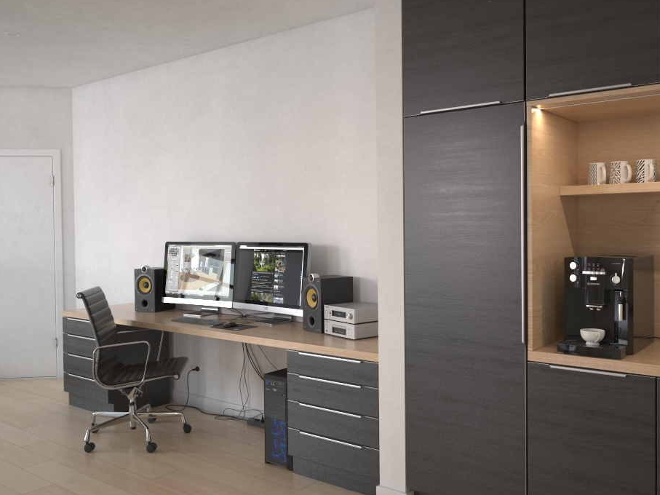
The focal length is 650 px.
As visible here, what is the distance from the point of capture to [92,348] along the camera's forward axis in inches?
190

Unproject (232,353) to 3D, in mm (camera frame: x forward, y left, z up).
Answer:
(4743, 714, -775)

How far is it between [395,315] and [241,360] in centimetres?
190

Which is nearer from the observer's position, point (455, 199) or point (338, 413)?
point (455, 199)

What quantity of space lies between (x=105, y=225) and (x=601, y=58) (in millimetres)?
4465

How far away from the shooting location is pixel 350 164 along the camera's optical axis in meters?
4.02

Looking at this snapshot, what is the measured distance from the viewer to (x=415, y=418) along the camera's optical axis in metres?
3.08

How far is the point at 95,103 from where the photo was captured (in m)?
5.77

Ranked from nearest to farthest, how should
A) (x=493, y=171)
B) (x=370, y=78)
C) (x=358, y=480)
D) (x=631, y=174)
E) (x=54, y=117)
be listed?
1. (x=493, y=171)
2. (x=631, y=174)
3. (x=358, y=480)
4. (x=370, y=78)
5. (x=54, y=117)

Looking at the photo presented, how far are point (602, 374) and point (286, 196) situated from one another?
2433mm

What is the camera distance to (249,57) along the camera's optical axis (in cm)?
454

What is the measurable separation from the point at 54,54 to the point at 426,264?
3.46m

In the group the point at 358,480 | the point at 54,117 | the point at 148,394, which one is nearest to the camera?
the point at 358,480

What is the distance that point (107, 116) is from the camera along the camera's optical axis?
5659 mm

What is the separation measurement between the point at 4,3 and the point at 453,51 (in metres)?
2.65

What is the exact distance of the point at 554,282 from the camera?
9.54 feet

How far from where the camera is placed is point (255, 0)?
3.73 meters

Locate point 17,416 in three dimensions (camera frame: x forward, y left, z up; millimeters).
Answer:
(4821, 2321, -1255)

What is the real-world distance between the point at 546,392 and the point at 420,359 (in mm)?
602

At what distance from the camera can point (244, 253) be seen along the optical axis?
4.47 metres

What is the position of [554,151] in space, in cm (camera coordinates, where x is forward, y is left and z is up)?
(290, -101, 43)

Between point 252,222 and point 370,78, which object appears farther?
point 252,222

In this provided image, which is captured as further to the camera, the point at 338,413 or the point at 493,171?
the point at 338,413
